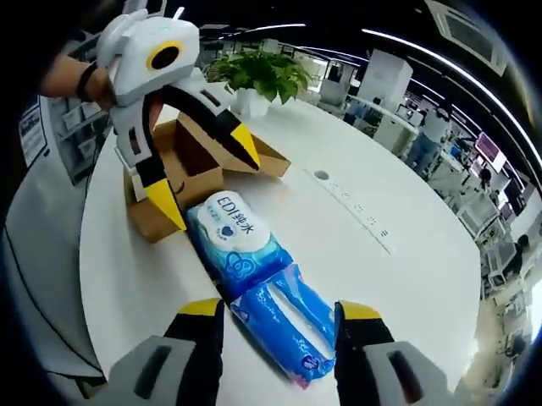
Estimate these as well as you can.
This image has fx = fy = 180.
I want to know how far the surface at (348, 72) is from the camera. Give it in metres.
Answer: about 3.618 metres
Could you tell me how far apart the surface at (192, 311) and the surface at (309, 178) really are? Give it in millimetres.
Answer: about 396 millimetres
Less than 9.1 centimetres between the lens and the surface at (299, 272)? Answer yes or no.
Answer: no
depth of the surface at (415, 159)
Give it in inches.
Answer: about 75.0 inches
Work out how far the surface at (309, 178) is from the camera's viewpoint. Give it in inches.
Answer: about 16.7 inches
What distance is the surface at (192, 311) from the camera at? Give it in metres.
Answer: about 0.076 metres
